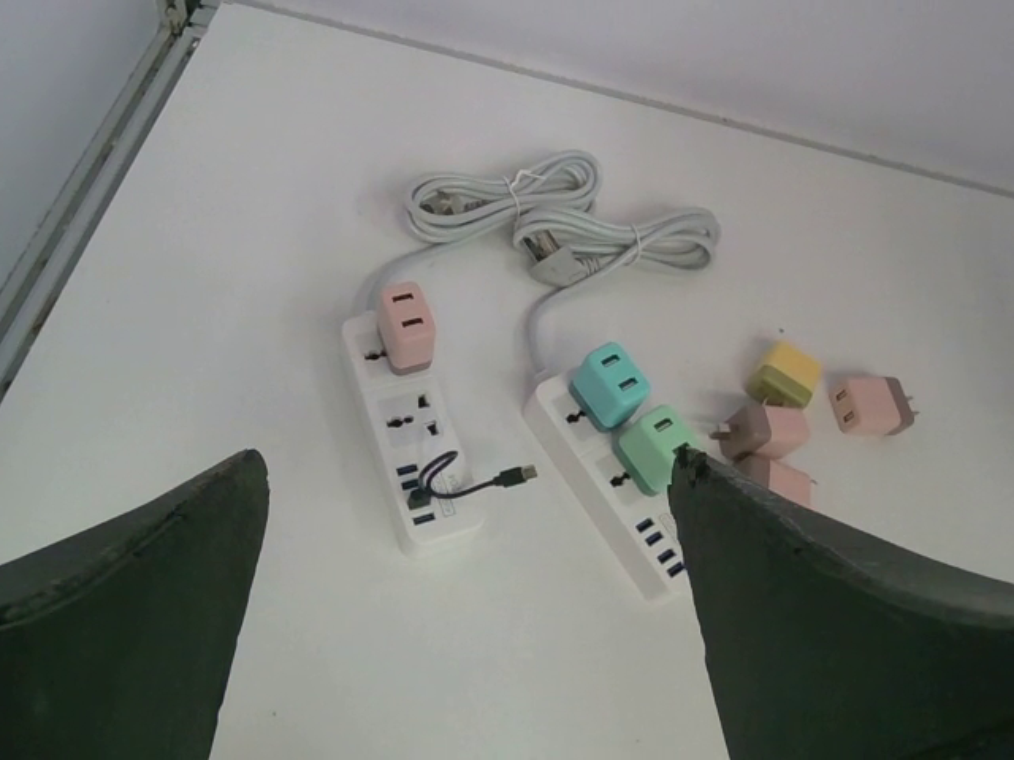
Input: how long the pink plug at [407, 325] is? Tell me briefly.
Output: Looks like 54 mm.
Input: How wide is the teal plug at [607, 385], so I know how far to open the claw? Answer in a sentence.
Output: That'd be about 43 mm.
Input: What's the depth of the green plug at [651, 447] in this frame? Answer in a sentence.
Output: Its depth is about 397 mm.
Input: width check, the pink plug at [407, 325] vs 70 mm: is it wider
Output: No
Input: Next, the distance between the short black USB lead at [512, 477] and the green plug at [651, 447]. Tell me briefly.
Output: Approximately 84 mm.
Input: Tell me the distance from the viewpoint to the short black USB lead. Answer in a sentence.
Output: I'd say 390 mm.
